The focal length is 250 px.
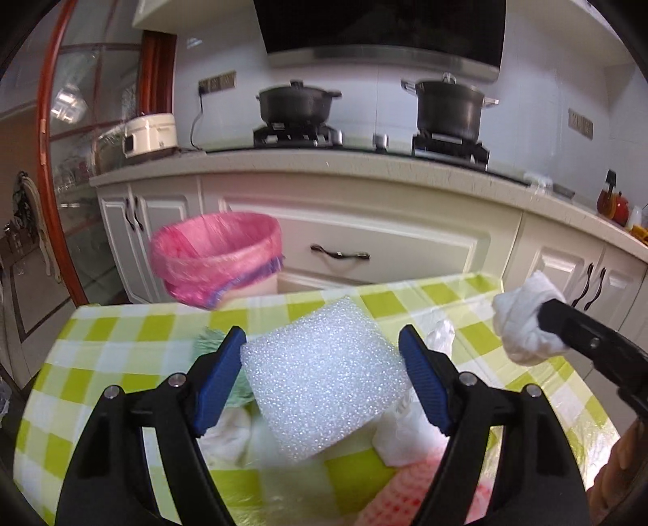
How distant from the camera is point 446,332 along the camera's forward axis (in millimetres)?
207

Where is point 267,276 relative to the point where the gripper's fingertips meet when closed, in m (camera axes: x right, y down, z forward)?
(-0.094, -0.017, 0.288)

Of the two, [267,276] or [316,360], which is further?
[267,276]

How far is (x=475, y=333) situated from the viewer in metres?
0.30

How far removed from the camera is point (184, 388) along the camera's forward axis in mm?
65

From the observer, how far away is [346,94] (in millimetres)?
843

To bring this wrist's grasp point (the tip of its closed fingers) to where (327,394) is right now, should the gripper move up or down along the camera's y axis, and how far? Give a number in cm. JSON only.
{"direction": "down", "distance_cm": 2.1}

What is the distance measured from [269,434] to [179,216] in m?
0.66

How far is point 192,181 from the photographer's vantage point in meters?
0.56

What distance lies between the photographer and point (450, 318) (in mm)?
336

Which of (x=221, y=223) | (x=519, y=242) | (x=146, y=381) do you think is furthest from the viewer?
(x=221, y=223)

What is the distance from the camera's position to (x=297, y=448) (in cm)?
8.5

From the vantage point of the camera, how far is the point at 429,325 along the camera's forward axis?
0.32m

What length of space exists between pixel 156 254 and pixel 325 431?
382 millimetres

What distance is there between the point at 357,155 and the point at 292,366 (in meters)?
0.39

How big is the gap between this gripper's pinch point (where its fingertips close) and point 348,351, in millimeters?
23

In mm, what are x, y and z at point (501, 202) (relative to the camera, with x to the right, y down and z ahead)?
(320, -115, 354)

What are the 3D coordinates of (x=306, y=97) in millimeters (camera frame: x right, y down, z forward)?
(-46, -474, 584)

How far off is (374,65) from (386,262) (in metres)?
0.83

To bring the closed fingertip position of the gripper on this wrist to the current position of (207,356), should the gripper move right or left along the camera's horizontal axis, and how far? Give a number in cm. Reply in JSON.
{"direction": "left", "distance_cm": 4.5}

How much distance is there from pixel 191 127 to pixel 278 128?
81.7 cm

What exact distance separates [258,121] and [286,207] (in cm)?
75.1

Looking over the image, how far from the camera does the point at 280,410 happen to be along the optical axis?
0.302 ft

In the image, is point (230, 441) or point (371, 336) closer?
point (371, 336)

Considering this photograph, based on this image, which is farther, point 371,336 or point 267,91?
point 267,91

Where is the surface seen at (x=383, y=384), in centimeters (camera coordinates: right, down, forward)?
(2.8, 5.5, 10.5)

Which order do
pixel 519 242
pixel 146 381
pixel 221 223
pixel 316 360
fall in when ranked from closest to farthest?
1. pixel 316 360
2. pixel 146 381
3. pixel 519 242
4. pixel 221 223
